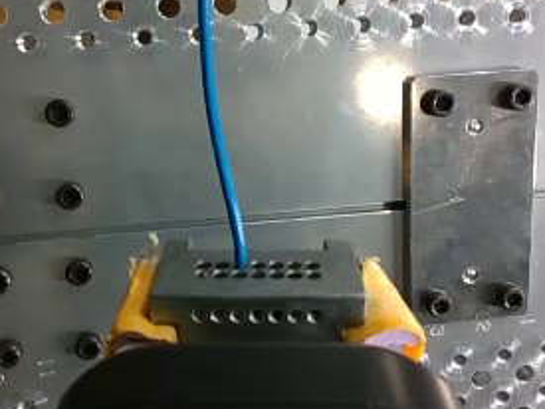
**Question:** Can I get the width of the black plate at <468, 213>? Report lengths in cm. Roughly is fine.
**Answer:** 5 centimetres.

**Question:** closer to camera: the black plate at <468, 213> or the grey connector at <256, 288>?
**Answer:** The grey connector.

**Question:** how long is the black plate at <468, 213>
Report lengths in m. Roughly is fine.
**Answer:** 0.10 metres.

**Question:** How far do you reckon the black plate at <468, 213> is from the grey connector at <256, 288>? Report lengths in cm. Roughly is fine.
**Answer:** 15 centimetres.

